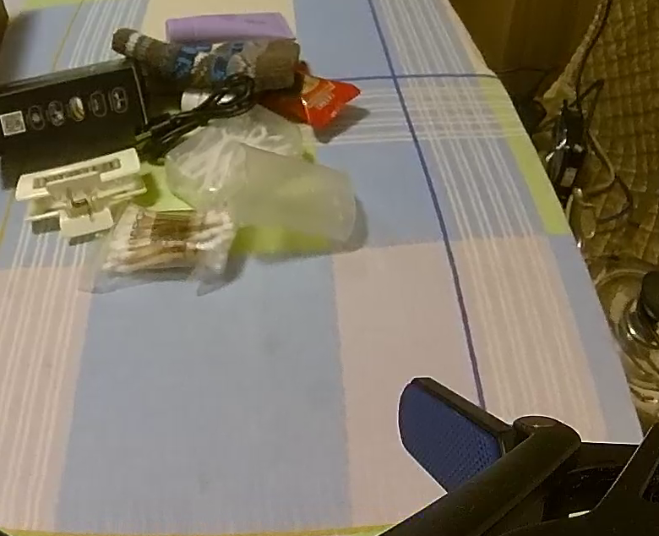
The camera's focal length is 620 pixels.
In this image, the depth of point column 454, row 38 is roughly 0.543 m.
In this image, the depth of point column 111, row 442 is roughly 0.310 m.
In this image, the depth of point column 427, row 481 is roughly 0.306 m.
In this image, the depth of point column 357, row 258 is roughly 0.393 m.
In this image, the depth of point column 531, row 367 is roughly 0.347 m.
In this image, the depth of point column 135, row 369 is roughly 0.338 m.
